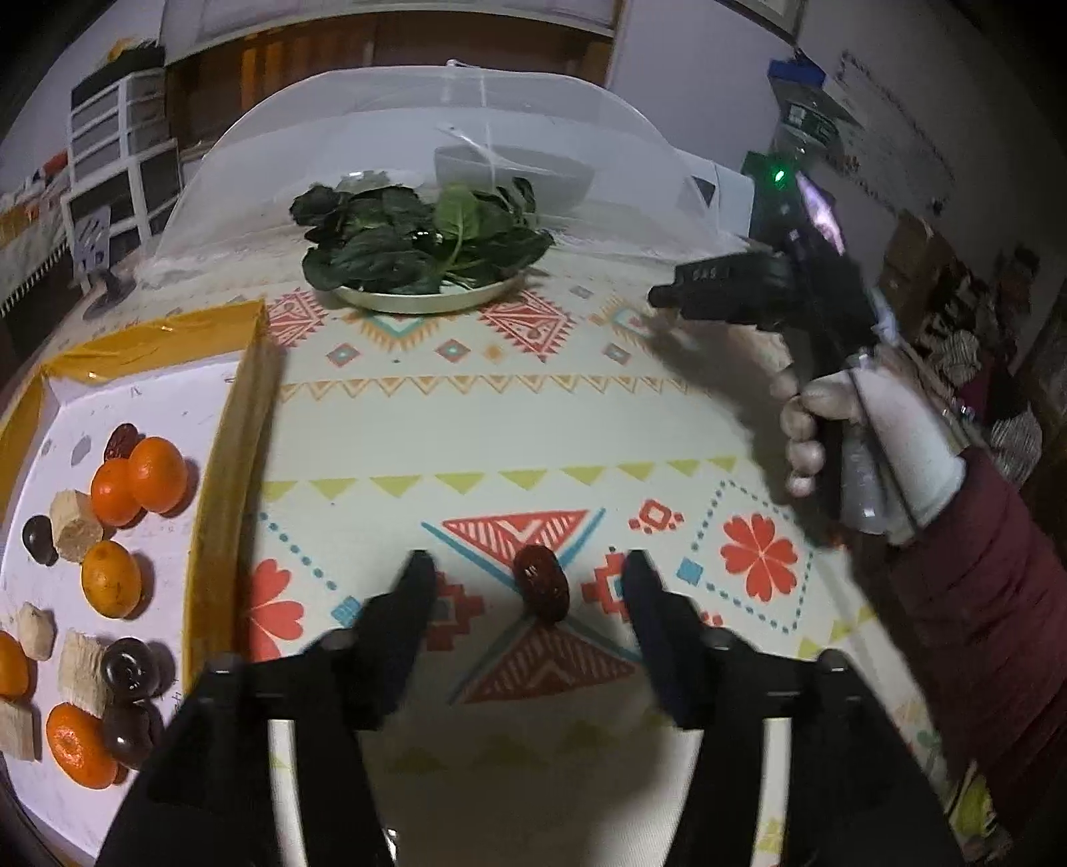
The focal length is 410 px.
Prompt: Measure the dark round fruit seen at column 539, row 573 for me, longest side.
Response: 0.03 m

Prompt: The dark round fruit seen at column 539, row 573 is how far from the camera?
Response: 0.15 m

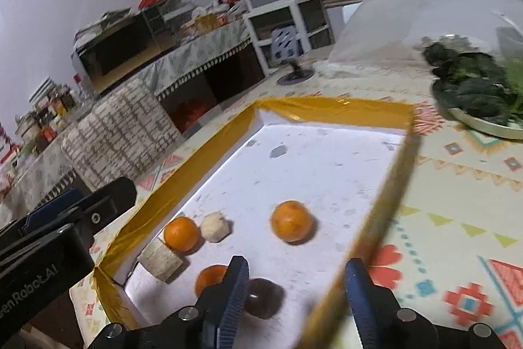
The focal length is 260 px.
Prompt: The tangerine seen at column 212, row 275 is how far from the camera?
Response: 0.18 m

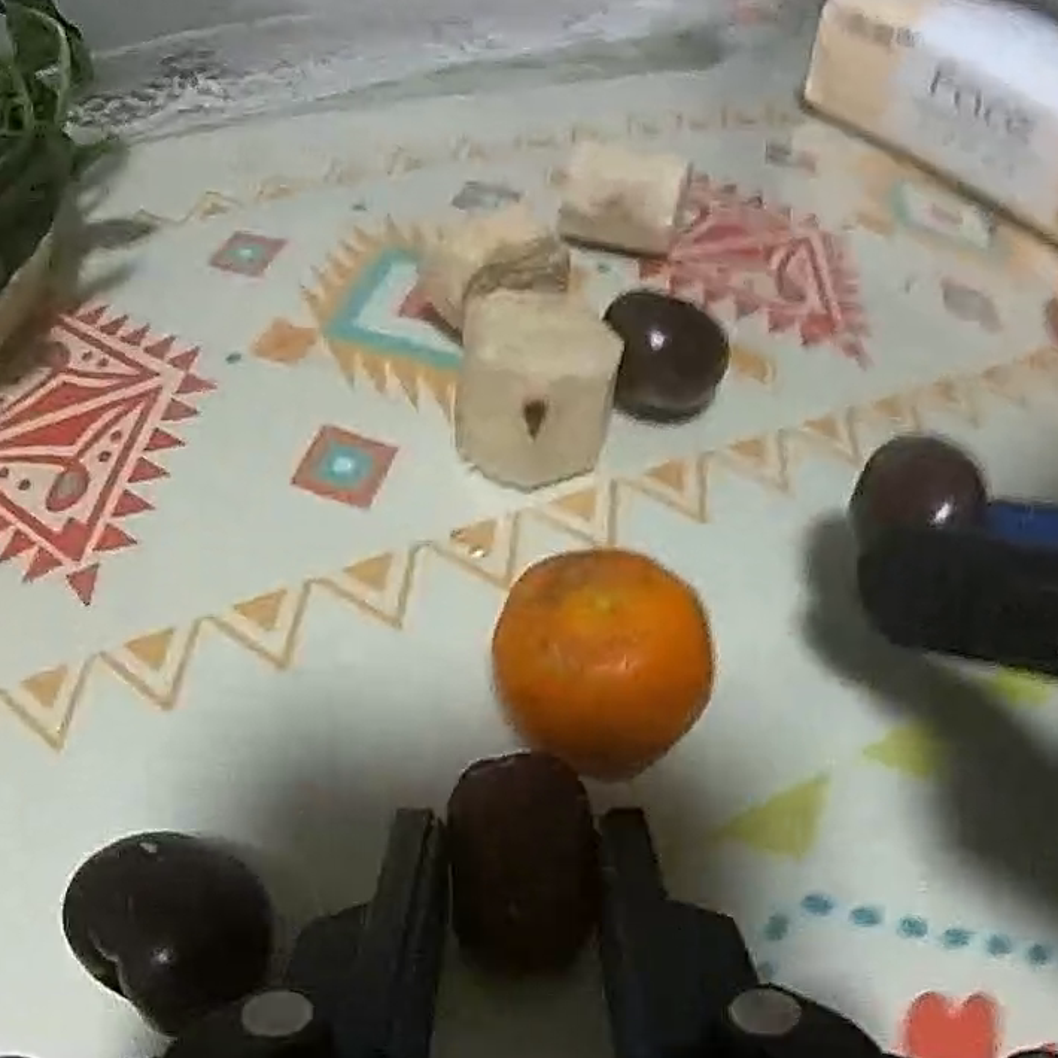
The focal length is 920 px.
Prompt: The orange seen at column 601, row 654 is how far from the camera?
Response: 0.12 m

